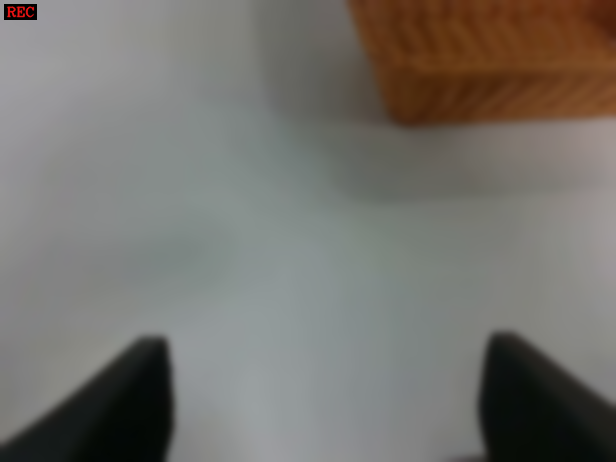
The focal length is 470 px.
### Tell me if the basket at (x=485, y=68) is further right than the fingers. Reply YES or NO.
YES

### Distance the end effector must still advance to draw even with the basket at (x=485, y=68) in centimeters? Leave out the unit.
26.4

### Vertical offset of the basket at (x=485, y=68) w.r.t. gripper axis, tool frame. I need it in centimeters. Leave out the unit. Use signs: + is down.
-5.1

